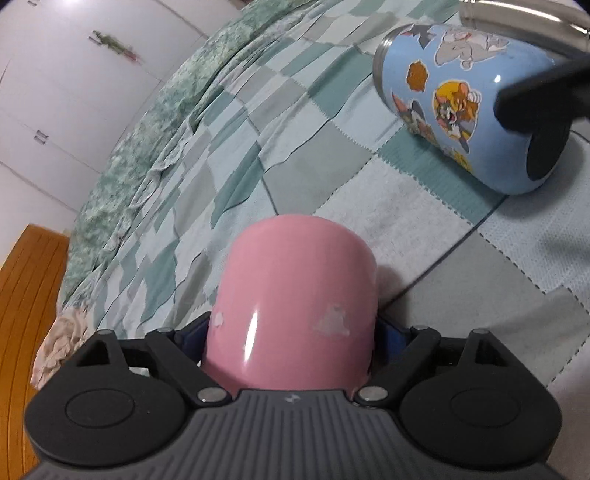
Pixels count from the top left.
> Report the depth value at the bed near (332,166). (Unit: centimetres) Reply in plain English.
Relative to the camera, the bed near (332,166) sits at a depth of 24 cm.
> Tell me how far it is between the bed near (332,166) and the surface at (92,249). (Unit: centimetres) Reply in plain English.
The Euclidean distance from the bed near (332,166) to the surface at (92,249) measures 108 cm.
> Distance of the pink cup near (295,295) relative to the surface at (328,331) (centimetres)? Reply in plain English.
The 3D distance between the surface at (328,331) and the pink cup near (295,295) comes to 2 cm.
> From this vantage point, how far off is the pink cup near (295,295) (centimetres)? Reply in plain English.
The range from the camera to the pink cup near (295,295) is 10 cm.
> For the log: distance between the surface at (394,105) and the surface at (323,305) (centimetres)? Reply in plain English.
The distance separating the surface at (394,105) and the surface at (323,305) is roughly 14 cm.
